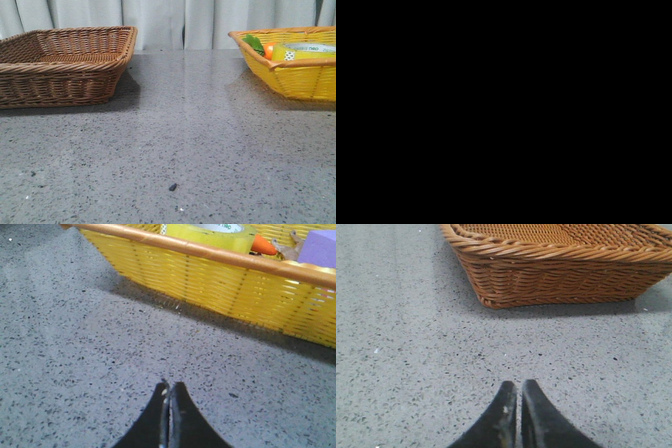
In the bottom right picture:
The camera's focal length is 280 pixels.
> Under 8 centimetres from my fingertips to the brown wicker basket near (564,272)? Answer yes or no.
No
